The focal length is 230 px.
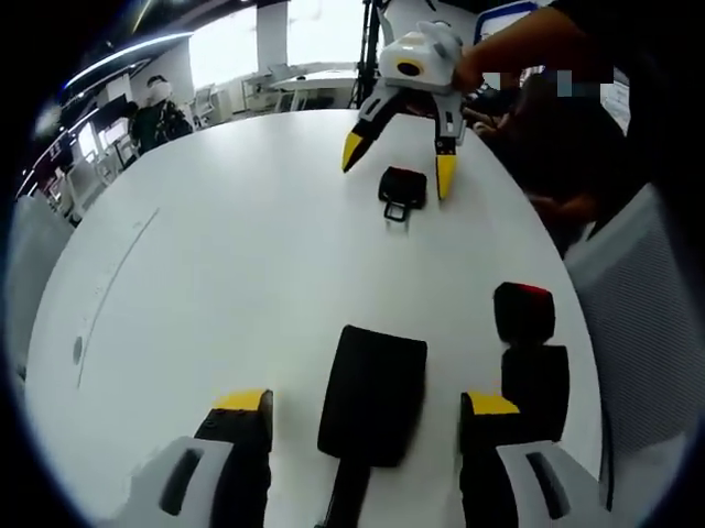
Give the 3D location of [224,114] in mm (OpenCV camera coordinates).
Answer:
(-2636, -3153, 3014)

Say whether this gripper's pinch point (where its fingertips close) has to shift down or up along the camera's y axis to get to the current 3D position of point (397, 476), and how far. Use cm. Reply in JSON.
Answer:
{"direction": "down", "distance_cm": 6.2}

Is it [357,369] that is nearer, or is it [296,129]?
[357,369]

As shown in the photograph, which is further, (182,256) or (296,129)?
(296,129)

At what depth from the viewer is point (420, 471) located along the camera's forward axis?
10.6 centimetres

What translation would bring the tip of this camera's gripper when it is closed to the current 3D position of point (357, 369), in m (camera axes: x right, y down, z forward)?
(-0.006, -0.012, 0.000)

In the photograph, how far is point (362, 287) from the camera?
18.1 cm

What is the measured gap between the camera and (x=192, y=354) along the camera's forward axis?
0.458ft

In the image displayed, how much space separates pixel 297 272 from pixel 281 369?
0.080 metres

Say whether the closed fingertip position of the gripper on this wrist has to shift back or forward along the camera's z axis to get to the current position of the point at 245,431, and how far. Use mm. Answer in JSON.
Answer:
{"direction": "back", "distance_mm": 50}

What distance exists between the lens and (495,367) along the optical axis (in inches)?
5.70

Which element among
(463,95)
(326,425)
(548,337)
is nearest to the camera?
(326,425)

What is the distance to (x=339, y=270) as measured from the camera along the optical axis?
7.47 inches

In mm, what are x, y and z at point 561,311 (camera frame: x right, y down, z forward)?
(202, 32, 173)

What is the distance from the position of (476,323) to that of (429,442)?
0.316ft

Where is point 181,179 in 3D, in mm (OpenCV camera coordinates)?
(-325, -180, 295)

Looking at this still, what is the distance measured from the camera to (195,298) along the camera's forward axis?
0.167 meters

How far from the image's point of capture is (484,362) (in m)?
0.148

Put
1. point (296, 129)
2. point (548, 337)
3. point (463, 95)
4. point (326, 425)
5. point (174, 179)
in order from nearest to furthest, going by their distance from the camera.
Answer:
1. point (326, 425)
2. point (548, 337)
3. point (463, 95)
4. point (174, 179)
5. point (296, 129)

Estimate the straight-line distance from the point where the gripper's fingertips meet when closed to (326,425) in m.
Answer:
0.030

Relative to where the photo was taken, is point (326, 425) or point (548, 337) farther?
point (548, 337)

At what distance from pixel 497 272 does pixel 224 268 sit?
25.5cm

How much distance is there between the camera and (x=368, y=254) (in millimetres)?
200

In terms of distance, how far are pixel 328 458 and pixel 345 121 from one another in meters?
0.550

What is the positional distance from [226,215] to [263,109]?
467.5cm

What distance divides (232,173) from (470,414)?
0.389m

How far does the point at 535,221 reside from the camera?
0.253 metres
